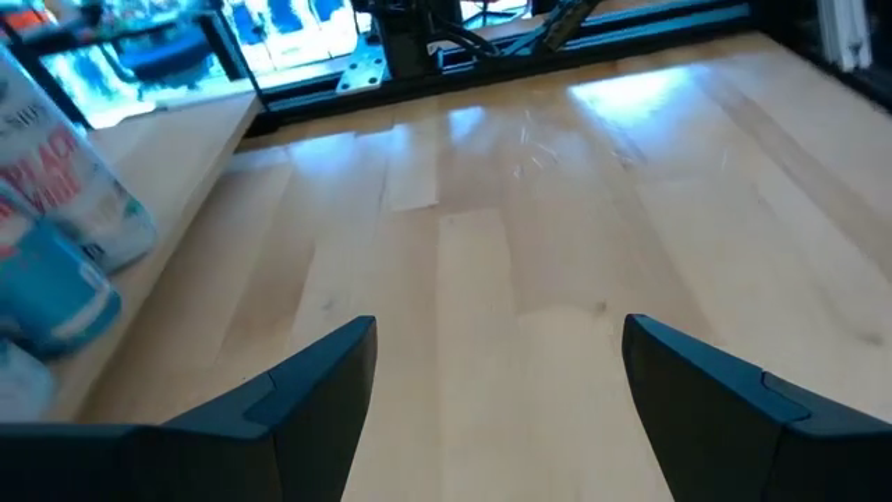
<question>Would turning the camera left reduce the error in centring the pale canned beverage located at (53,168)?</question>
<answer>Yes.</answer>
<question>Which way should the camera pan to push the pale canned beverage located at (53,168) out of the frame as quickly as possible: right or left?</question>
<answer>Right.</answer>
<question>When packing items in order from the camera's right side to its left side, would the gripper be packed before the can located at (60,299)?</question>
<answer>Yes.</answer>
